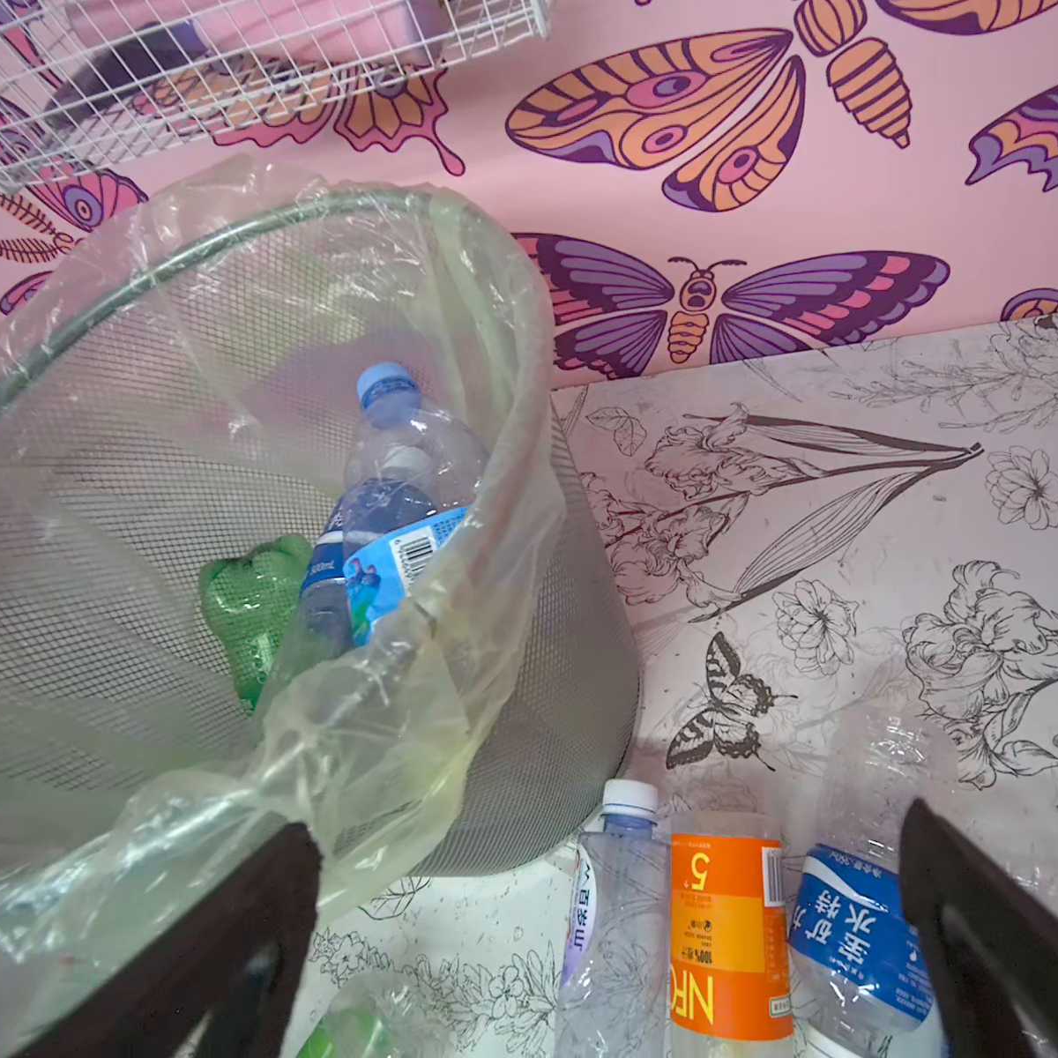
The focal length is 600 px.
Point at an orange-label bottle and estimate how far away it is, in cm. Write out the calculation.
Position in the image: (726, 872)
Opposite edges: (670, 939), (785, 935)
Size in the image = √((785 − 670)² + (939 − 935)²) = 115 px
Physical size ≈ 5.5 cm
Depth = focal length × physical size ÷ size in the image = 600 × 5.5 ÷ 115 = 28.7 cm
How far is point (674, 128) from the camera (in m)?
0.405
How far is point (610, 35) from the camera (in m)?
0.367
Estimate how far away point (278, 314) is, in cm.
30.2
